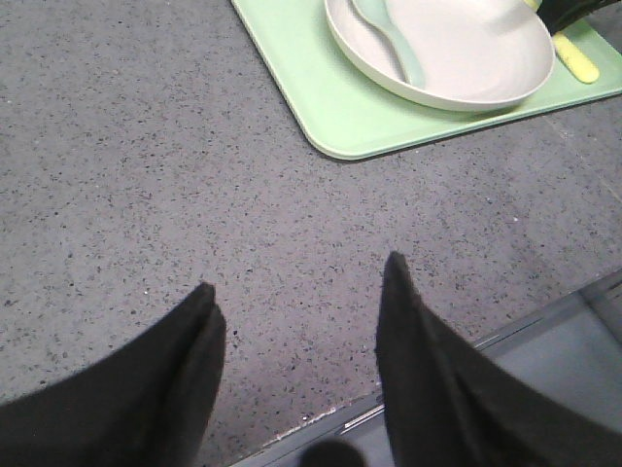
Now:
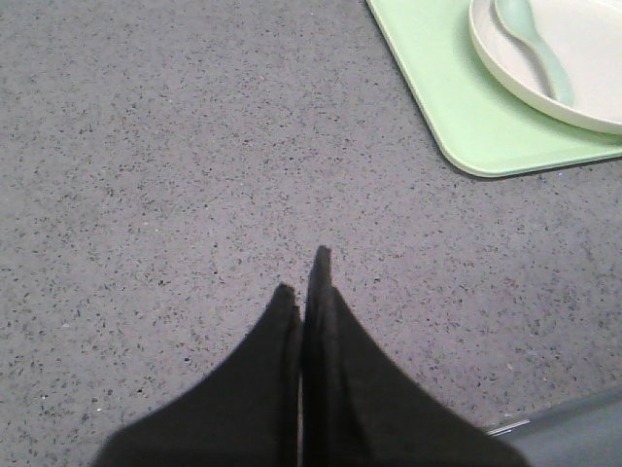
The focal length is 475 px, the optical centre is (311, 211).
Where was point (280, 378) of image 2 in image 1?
on the gripper
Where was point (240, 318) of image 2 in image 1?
[102, 329]
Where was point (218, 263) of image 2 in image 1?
[73, 274]
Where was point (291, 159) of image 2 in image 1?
[152, 155]
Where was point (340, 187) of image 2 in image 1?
[207, 181]
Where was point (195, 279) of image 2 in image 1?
[48, 294]
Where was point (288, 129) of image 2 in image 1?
[147, 125]
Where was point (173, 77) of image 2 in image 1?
[11, 75]
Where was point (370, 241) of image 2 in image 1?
[241, 233]
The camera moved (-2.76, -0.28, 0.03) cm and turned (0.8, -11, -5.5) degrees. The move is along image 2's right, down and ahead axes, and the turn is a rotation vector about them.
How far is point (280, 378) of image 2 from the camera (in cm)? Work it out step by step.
Match in image 1: it moves with the camera, so can't triangulate
Estimated depth ≈ 7.3 cm
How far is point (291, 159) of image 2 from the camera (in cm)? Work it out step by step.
Match in image 1: (152, 155)
Lens distortion: small
Corrected for the turn = (152, 155) rotated by (-0.8, 11, 5.5) degrees = (254, 154)
Disparity in x = 254 - 291 = -37 px
Pixels from centre = 254 - 311 = -57 px
Depth = (focal length · move right - pixels from centre · move ahead) / disparity = (475 · (-2.76) - (-57) · 0.03) / (-37) = (-1311 - (-1.71)) / (-37) = -1309.29 / (-37) = 35.4 cm
